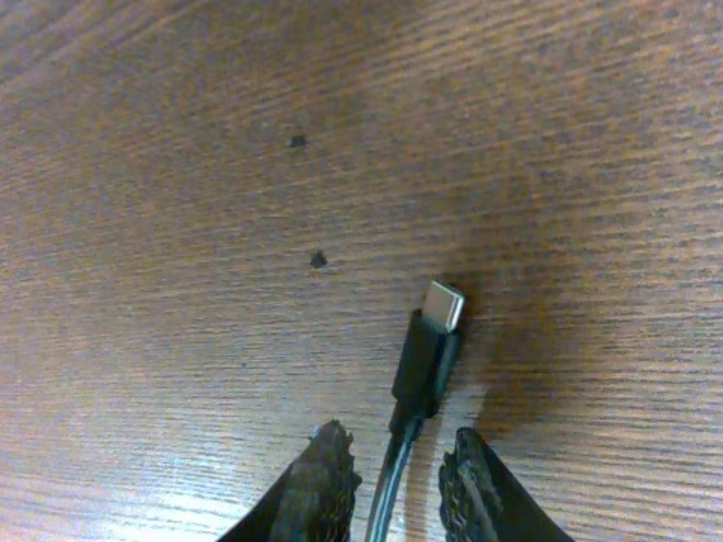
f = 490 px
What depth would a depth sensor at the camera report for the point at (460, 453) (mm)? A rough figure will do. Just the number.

83

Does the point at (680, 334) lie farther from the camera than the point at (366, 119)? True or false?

false

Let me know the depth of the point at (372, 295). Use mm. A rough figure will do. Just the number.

105

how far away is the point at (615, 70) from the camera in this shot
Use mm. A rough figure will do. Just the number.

71

